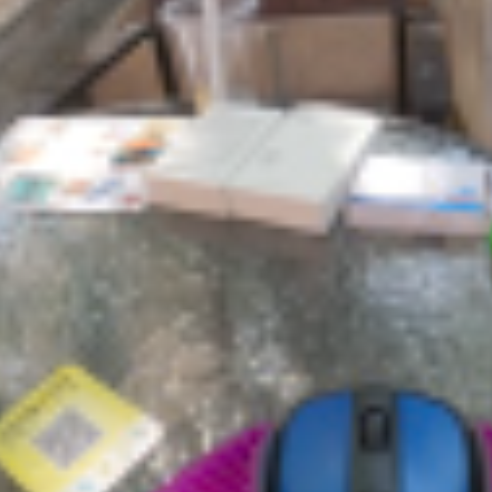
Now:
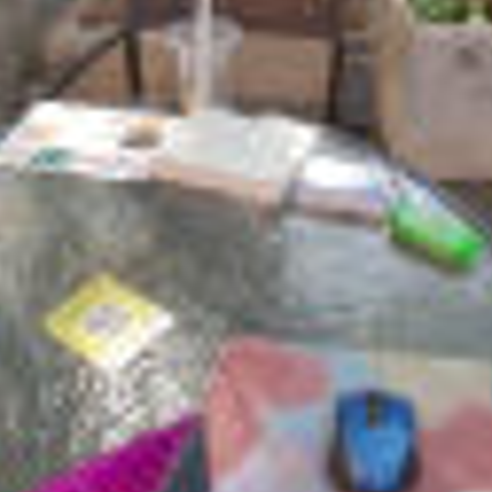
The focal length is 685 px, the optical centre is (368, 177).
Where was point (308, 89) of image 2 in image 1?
[375, 77]
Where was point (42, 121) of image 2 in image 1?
[23, 142]
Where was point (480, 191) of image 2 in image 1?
out of view
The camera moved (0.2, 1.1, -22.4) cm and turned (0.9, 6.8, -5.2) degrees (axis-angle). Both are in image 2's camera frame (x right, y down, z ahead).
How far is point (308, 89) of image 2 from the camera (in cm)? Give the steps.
Match in image 1: (375, 77)
Lens distortion: small
Corrected for the turn = (375, 77) rotated by (-0.9, -6.8, 5.2) degrees = (302, 85)
Shift in x = 302 - 308 = -6 px, too small to triangulate
Estimated depth ≈ 221.4 cm
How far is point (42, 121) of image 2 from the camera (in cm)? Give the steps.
Match in image 1: (23, 142)
Lens distortion: too large to triangulate
Estimated depth ≈ 79.8 cm
